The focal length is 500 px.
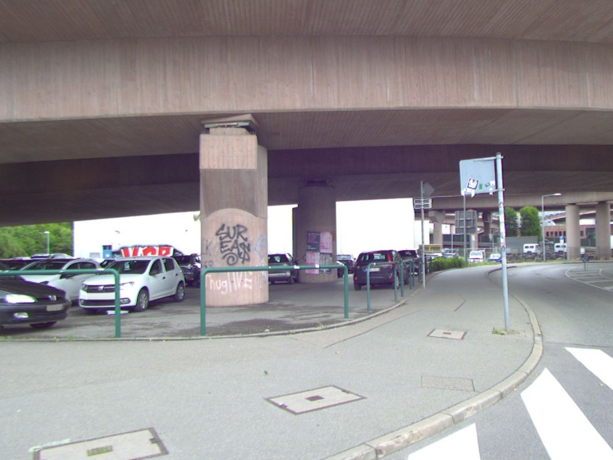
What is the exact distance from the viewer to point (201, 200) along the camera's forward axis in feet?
48.0

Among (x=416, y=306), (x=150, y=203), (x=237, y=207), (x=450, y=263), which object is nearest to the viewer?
(x=416, y=306)

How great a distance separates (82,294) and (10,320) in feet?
18.6

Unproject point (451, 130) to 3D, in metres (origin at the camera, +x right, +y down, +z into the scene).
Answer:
(4.83, -3.19, 16.32)

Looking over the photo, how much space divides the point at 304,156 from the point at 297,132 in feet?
30.3

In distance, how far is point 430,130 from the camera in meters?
16.2

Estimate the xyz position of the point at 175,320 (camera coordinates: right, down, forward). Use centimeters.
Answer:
(-262, 175, 1011)

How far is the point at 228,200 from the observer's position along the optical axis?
13.9m

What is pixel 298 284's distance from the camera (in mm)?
23028

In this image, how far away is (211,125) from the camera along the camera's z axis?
1362 cm

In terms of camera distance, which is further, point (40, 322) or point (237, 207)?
point (237, 207)

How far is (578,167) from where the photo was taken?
28.3 meters

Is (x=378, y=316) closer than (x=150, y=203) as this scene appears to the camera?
Yes

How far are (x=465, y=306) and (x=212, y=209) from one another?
7.27 m

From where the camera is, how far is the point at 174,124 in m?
14.0

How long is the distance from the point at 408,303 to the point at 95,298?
27.2 feet

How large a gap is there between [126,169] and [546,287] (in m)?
19.2

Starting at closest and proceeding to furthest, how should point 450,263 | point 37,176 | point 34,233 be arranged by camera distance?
point 37,176
point 450,263
point 34,233

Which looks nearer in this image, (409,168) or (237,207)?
(237,207)

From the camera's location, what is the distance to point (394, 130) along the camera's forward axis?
52.5 feet

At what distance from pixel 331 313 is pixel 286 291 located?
30.0ft

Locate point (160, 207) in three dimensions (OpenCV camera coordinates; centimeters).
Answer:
(-909, -135, 3145)

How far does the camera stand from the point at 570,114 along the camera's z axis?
15.4 metres
